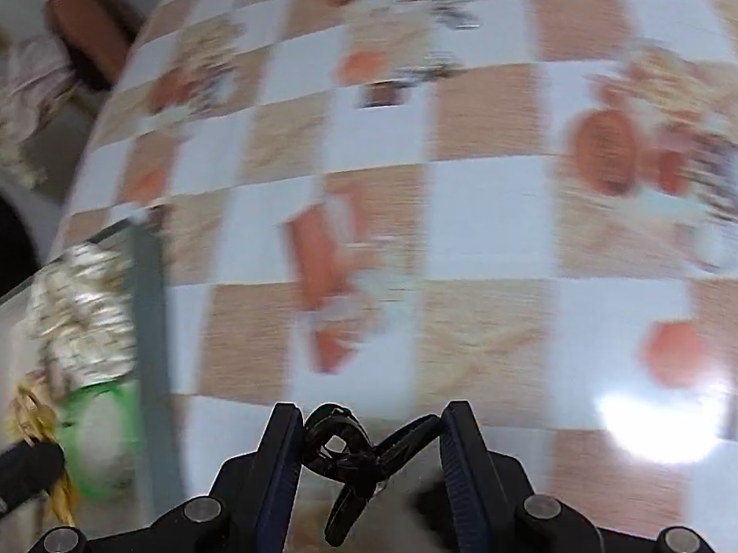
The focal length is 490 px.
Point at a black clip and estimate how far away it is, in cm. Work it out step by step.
Pixel: (355, 460)
Edges: (311, 414), (385, 482)
Size in pixels = sqrt((385 - 311)^2 + (482 - 414)^2) = 100 px
Actual size ≈ 2.6 cm
Depth = focal length * actual size / size in pixels = 490 * 2.6 / 100 = 12.7 cm
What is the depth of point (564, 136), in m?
0.227
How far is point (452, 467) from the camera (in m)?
0.098
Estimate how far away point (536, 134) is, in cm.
23.2
